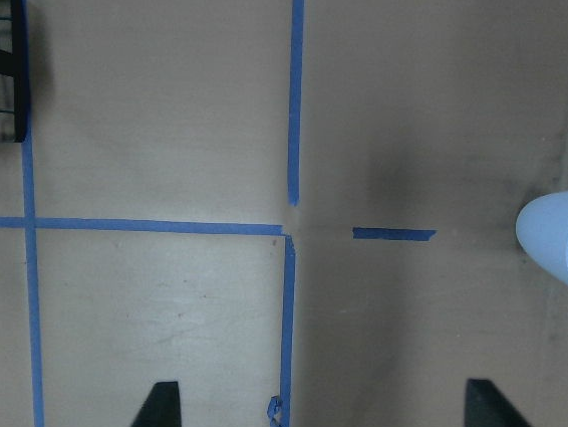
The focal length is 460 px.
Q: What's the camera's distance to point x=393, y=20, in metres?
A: 0.391 m
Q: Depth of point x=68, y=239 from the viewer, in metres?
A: 0.427 m
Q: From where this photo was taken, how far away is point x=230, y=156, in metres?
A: 0.412 m
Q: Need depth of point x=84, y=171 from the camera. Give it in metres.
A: 0.418 m
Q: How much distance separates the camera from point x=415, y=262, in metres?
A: 0.418 m
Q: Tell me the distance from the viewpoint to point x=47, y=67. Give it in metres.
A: 0.407 m
